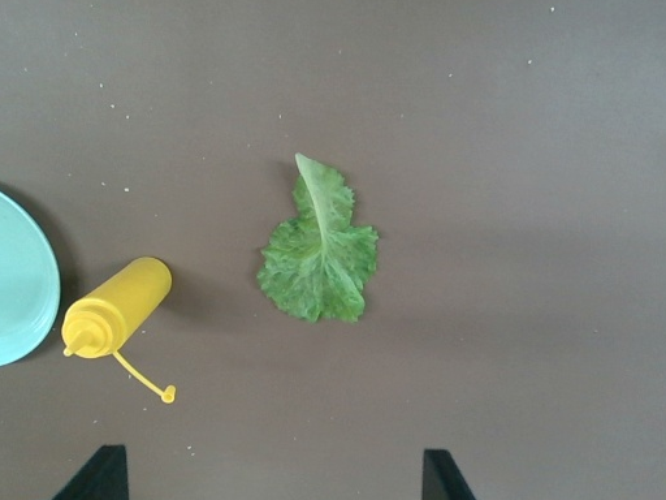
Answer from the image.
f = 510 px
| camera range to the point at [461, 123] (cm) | 48.3 |
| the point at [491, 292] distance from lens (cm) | 52.5 |
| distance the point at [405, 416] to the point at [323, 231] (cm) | 23.6 |
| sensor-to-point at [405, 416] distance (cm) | 55.7 |
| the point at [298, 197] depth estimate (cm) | 48.8 |
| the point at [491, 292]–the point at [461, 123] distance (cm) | 17.3 |
